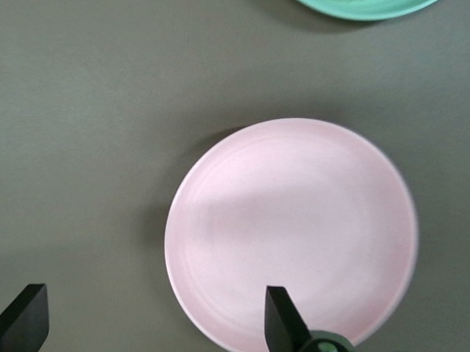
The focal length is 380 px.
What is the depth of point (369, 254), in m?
0.319
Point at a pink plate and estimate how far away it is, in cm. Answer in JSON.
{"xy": [294, 205], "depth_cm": 31.8}
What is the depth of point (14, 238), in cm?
32.4
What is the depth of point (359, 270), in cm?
32.1
